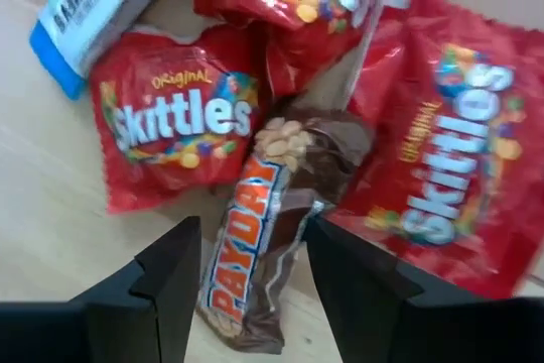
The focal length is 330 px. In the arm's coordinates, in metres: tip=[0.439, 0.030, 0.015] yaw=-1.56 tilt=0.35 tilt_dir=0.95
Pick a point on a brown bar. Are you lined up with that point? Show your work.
Brown bar: pixel (259, 236)
Spot straight below the gripper: (263, 234)
Error right in the picture ≈ -0.001 m
Error up in the picture ≈ 0.001 m
Picture right, in the arm's axes = (cos(yaw), sin(yaw)) = (cos(-1.56), sin(-1.56)) = (0.011, -1.000)
Picture up, in the arm's axes = (-sin(yaw), cos(yaw)) = (1.000, 0.011)
Move = error right × picture right + error up × picture up = -0.001 × (0.011, -1.000) + 0.001 × (1.000, 0.011) = (0.001, 0.001) m
Goal = tip + move = (0.439, 0.030) + (0.001, 0.001) = (0.440, 0.031) m
Length of the move = √(0.001² + 0.001²) = 0.001 m
Lined up (within 0.02 m)? 0.001 < 0.02, so yes
